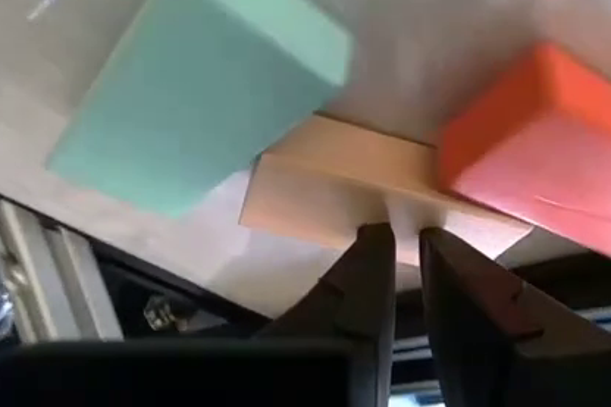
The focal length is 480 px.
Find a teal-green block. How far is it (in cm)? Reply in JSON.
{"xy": [199, 71], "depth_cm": 7.3}
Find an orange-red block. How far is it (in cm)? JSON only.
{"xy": [595, 160], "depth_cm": 8.2}
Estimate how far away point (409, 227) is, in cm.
10.6
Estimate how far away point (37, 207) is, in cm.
14.0
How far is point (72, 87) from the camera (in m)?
0.099
